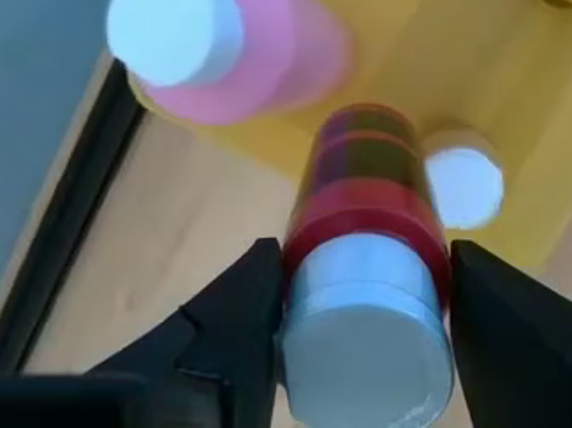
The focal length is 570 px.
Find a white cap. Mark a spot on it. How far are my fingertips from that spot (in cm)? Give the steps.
Where the fingertips would meet: pixel (362, 265), depth: about 11.0 cm
White cap: pixel (173, 20), depth: about 13.1 cm
Ahead = object depth - fingertip depth = 13.1 - 11.0 = 2.1 cm
Right of the fingertips: about -4.1 cm
Down from the fingertips: about -5.3 cm
Distance = sqrt(ahead^2 + right^2 + down^2) = sqrt(2.1^2 + (-4.1)^2 + (-5.3)^2) = 7.0 cm
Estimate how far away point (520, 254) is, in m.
0.282
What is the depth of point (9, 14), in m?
1.241
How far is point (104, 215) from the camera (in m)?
0.326
